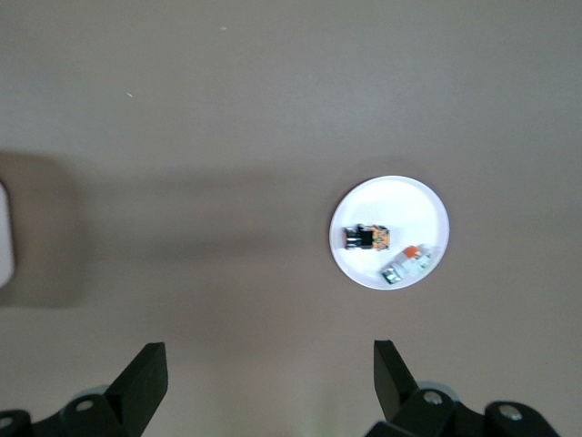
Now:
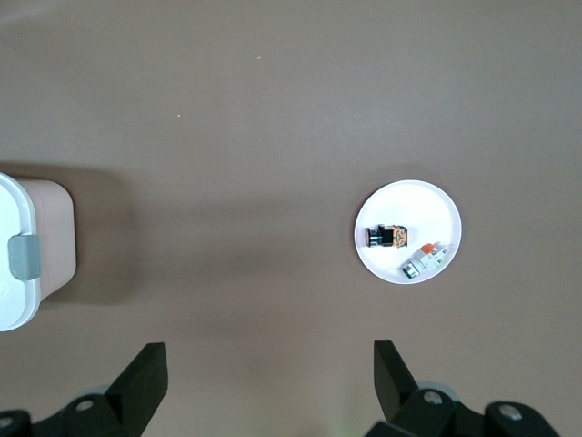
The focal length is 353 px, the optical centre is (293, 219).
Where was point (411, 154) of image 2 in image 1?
[396, 146]
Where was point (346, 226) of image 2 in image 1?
[322, 225]
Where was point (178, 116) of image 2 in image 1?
[129, 94]
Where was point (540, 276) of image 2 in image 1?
[530, 282]
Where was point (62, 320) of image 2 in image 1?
[1, 325]
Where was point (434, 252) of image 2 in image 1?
[417, 256]
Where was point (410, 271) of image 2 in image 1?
[391, 276]
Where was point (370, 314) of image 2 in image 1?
[346, 321]
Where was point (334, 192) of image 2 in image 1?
[308, 187]
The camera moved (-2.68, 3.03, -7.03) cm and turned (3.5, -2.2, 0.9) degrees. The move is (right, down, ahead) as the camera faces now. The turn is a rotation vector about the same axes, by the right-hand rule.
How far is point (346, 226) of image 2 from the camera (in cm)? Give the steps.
In image 1: (322, 225)
Lens distortion: small
Corrected for the turn = (322, 225) rotated by (-3.5, 2.2, -0.9) degrees = (336, 246)
Shift in y = 246 - 226 = 20 px
Pixels from centre = 246 - 219 = 27 px
Depth = (focal length * move down - pixels from centre * move ahead) / shift = (353 * 3.03 - 27 * (-7.03)) / 20 = (1069.59 - (-189.81)) / 20 = 1259.4 / 20 = 63.0 cm
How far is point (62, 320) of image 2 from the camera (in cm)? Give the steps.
In image 1: (1, 325)
Lens distortion: small
Corrected for the turn = (1, 325) rotated by (-3.5, 2.2, -0.9) degrees = (19, 350)
Shift in x = 19 - 62 = -43 px
Pixels from centre = 19 - 293 = -274 px
Depth = (focal length * move right - pixels from centre * move ahead) / shift = (353 * (-2.68) - (-274) * (-7.03)) / (-43) = (-946.04 - 1926.22) / (-43) = -2872.26 / (-43) = 66.8 cm
